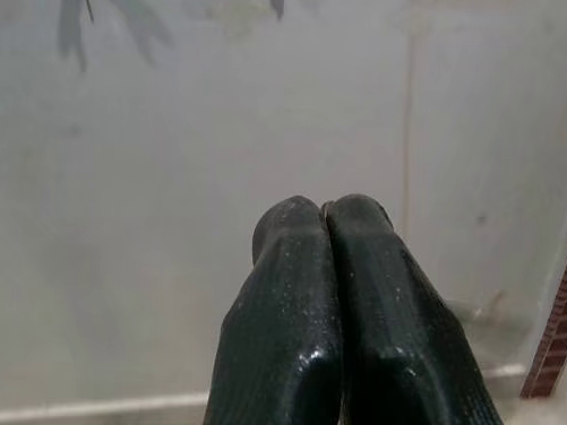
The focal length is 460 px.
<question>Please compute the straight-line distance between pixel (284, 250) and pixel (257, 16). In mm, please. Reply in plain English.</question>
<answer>The 3D distance between pixel (284, 250) and pixel (257, 16) comes to 537 millimeters.</answer>
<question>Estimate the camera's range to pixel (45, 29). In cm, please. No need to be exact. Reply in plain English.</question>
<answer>The estimated depth of pixel (45, 29) from the camera is 55 centimeters.</answer>
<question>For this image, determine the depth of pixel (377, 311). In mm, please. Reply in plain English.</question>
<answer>The distance from the camera to pixel (377, 311) is 62 millimeters.</answer>
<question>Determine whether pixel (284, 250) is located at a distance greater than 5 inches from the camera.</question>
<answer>no</answer>
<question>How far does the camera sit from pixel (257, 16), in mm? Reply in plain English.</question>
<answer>From where the picture was taken, pixel (257, 16) is about 548 millimeters away.</answer>
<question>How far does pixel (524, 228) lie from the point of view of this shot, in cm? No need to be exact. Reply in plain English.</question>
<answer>Pixel (524, 228) sits 76 centimeters from the camera.</answer>
